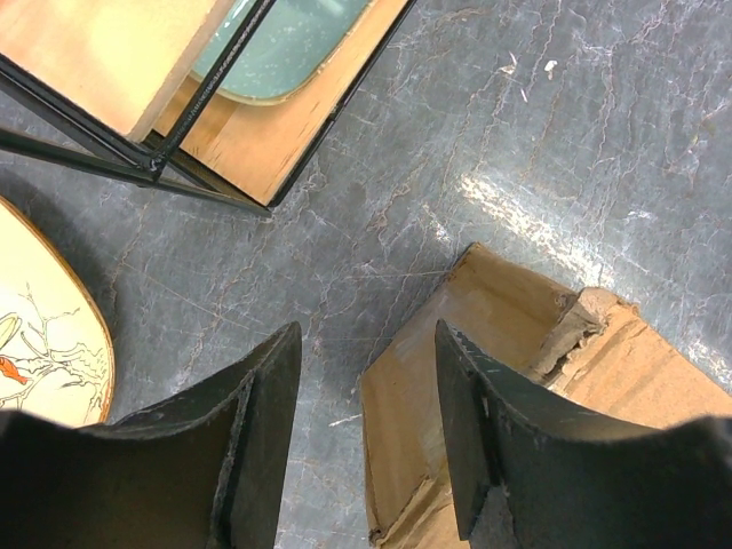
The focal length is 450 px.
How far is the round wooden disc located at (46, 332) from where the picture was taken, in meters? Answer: 0.253 m, roughly.
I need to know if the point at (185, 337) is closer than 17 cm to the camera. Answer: no
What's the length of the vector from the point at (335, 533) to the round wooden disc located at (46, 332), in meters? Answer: Best guess: 0.213 m.
